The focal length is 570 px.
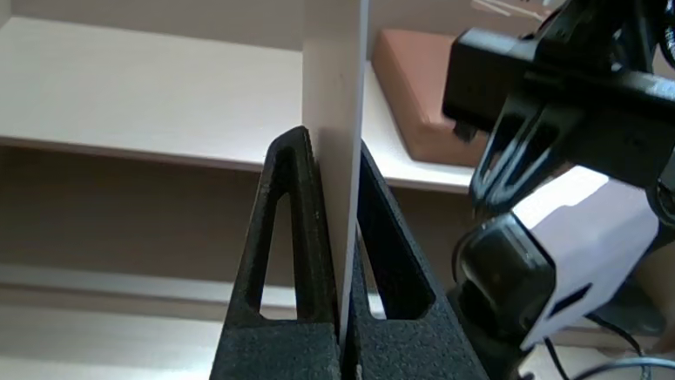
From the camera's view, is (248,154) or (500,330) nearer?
(500,330)

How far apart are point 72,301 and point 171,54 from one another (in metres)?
0.560

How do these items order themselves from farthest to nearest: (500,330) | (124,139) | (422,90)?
1. (422,90)
2. (124,139)
3. (500,330)

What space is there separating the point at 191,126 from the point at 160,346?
0.432 meters

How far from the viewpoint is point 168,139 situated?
0.956m

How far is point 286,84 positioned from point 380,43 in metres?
0.238

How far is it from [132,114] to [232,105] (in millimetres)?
202

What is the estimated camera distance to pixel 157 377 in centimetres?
102.5

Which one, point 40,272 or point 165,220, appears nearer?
point 40,272

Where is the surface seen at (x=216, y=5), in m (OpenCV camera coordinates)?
(-0.278, -0.420, 1.261)

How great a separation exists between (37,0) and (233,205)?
2.143 feet

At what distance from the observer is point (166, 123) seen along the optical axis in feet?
3.256

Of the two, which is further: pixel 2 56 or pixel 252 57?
pixel 252 57

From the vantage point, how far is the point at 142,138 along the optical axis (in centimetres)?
93.9

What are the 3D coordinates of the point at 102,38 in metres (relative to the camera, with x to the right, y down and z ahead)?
(-0.516, -0.331, 1.181)

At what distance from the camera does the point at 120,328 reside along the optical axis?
107.8 cm

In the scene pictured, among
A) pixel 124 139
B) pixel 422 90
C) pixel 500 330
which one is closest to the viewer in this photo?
pixel 500 330

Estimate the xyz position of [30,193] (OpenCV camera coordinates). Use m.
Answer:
(-0.690, 0.010, 1.196)

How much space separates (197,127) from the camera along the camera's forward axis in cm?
100.9

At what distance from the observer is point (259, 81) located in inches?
47.67

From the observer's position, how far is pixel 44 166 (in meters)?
1.273

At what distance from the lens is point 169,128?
979 millimetres

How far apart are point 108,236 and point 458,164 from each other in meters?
0.740
